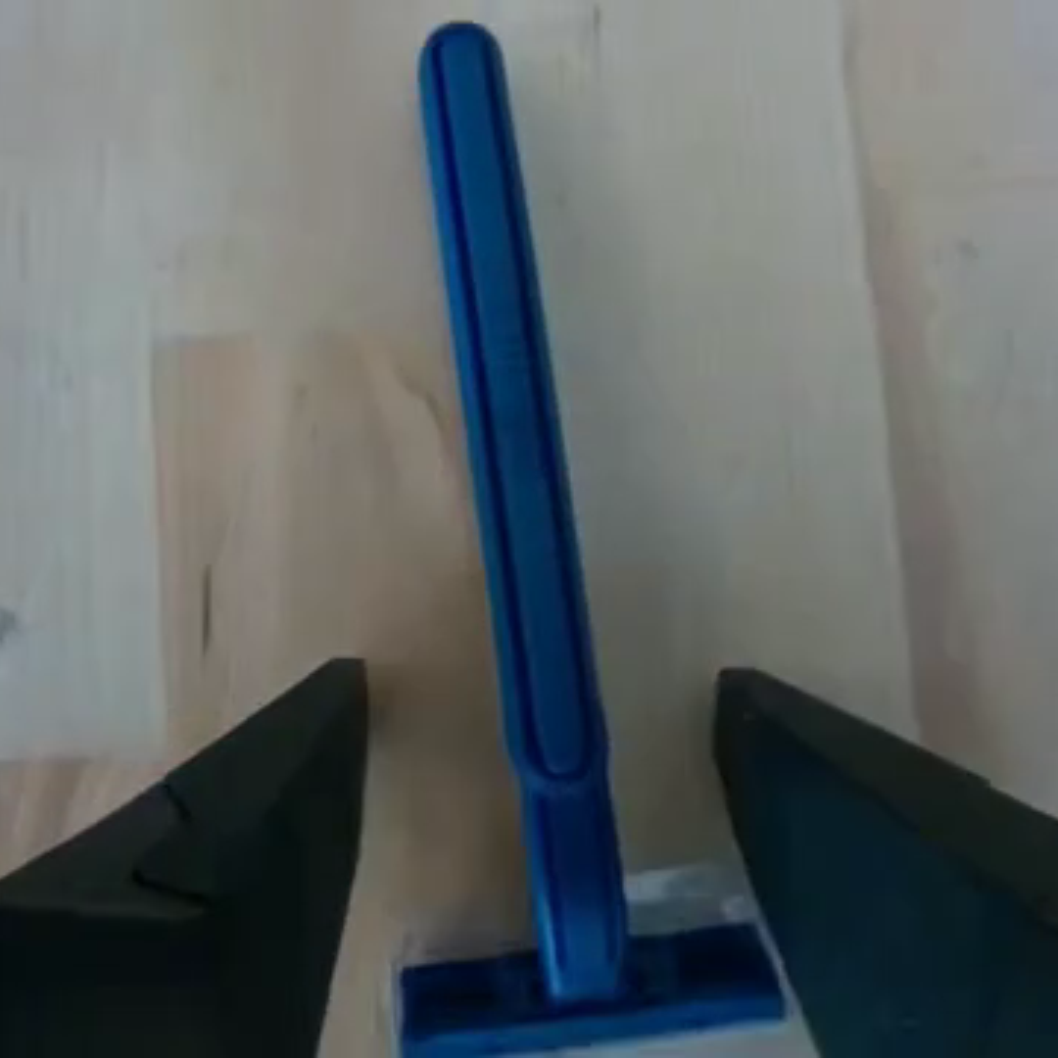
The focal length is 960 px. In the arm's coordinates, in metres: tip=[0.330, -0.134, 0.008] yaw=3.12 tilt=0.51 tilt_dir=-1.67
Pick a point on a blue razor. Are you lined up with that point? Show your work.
Blue razor: at (509, 442)
Where the gripper would land: (546, 704)
Gap right in the picture ≈ -0.006 m
Gap up in the picture ≈ 0.028 m
Picture right, in the arm's axes = (cos(yaw), sin(yaw)) = (cos(3.12), sin(3.12)) = (-1.000, 0.022)
Picture up, in the arm's axes = (-sin(yaw), cos(yaw)) = (-0.022, -1.000)
Move = gap right × picture right + gap up × picture up = -0.006 × (-1.000, 0.022) + 0.028 × (-0.022, -1.000) = (0.005, -0.028) m
New position = tip + move = (0.330, -0.134) + (0.005, -0.028) = (0.335, -0.162) m
Distance to move = √(0.005² + (-0.028)²) = 0.028 m
Lined up (within 0.02 m)? 0.028 ≥ 0.02, so no
